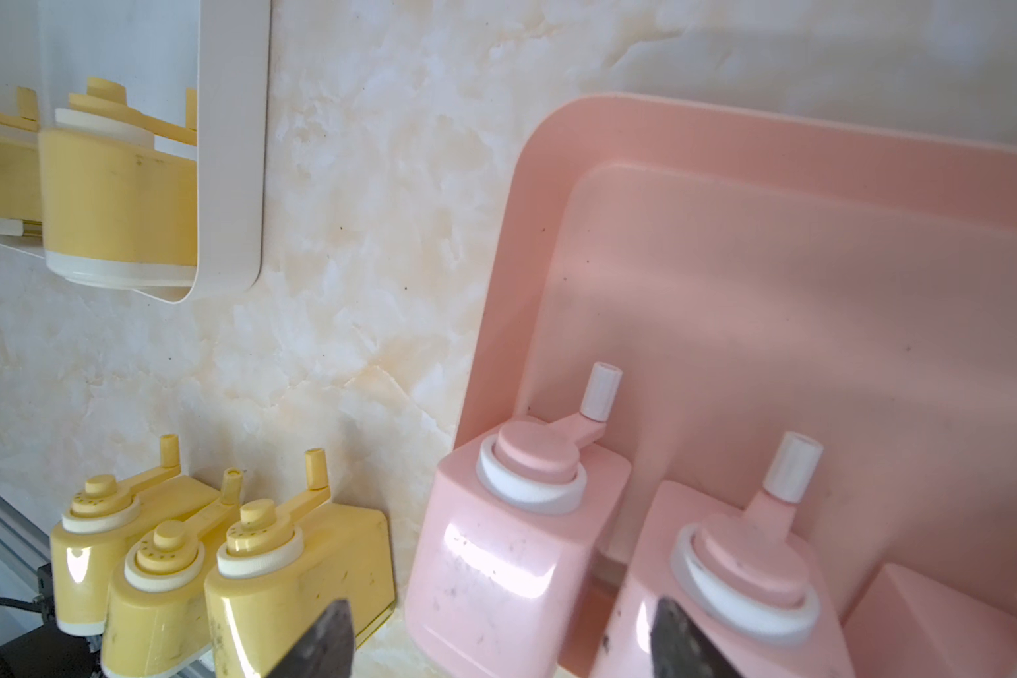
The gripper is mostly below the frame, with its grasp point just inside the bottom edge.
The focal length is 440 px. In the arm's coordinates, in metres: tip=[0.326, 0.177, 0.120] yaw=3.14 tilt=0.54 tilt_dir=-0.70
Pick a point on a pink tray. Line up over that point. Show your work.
Pink tray: at (892, 295)
Where the gripper would land: (548, 564)
Gap right in the picture ~ 0.090 m
Gap up in the picture ~ 0.070 m
Picture right, in the arm's axes = (cos(yaw), sin(yaw)) = (cos(3.14), sin(3.14)) = (-1.000, 0.002)
Picture up, in the arm's axes = (-sin(yaw), cos(yaw)) = (-0.002, -1.000)
Move = gap right * picture right + gap up * picture up = 0.090 * (-1.000, 0.002) + 0.070 * (-0.002, -1.000) = (-0.090, -0.070) m
Target = tip + move = (0.326, 0.177) + (-0.090, -0.070) = (0.236, 0.107) m
Distance to move = sqrt((-0.090)**2 + (-0.070)**2) = 0.114 m
Lined up already (within 0.02 m)? 0.114 >= 0.02, so no
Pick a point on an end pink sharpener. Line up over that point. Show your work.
End pink sharpener: at (526, 490)
Where the gripper would land: (548, 564)
Gap right in the picture ~ -0.008 m
Gap up in the picture ~ 0.017 m
Picture right, in the arm's axes = (cos(yaw), sin(yaw)) = (cos(3.14), sin(3.14)) = (-1.000, 0.002)
Picture up, in the arm's axes = (-sin(yaw), cos(yaw)) = (-0.002, -1.000)
Move = gap right * picture right + gap up * picture up = -0.008 * (-1.000, 0.002) + 0.017 * (-0.002, -1.000) = (0.008, -0.017) m
Target = tip + move = (0.326, 0.177) + (0.008, -0.017) = (0.334, 0.160) m
Distance to move = sqrt(0.008**2 + (-0.017)**2) = 0.019 m
Lined up already (within 0.02 m)? 0.019 < 0.02, so yes
